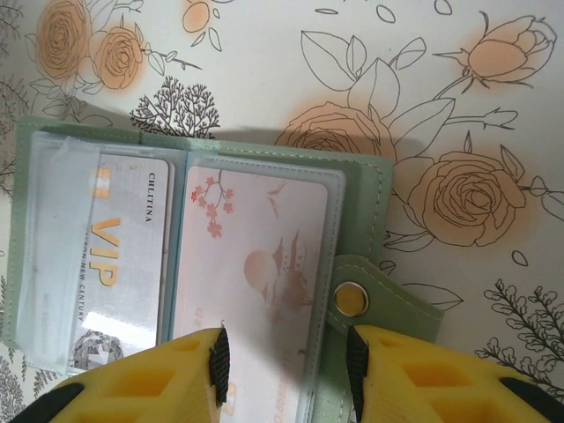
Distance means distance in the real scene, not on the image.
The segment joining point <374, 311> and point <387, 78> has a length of 7 cm.
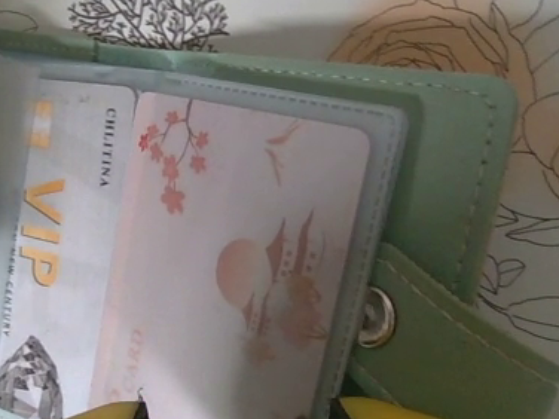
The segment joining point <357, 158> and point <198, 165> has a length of 4 cm.
